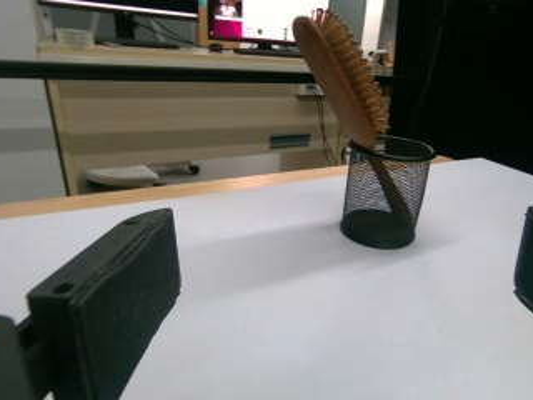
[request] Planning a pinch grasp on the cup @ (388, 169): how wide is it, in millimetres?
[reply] 75 millimeters.
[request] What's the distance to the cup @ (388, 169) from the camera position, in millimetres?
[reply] 338 millimeters.
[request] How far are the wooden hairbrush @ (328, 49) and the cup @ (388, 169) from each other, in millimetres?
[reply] 121 millimeters.
